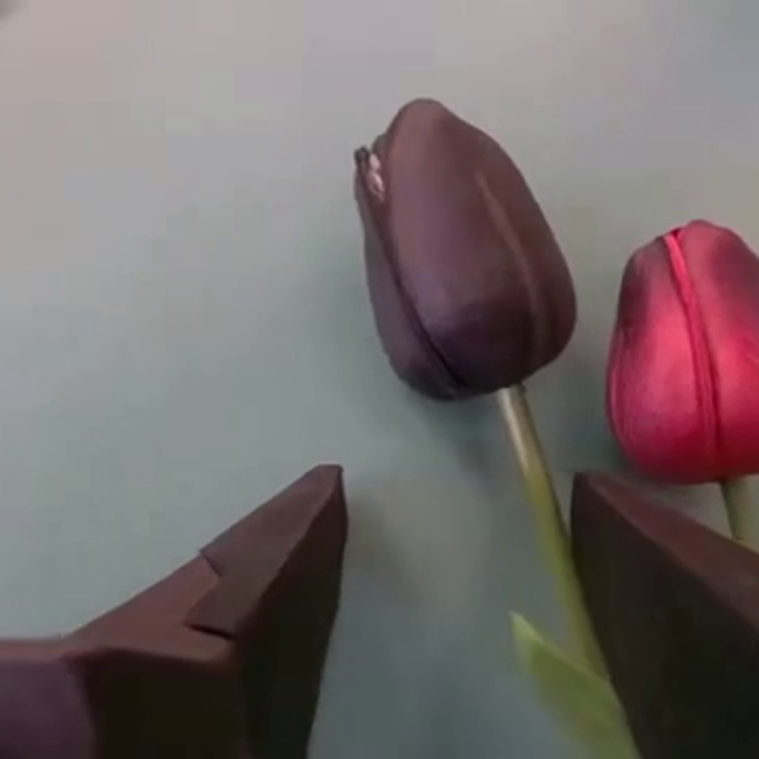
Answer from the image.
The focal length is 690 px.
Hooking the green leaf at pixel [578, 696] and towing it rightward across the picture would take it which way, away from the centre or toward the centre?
away from the centre

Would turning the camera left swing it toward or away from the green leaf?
away from

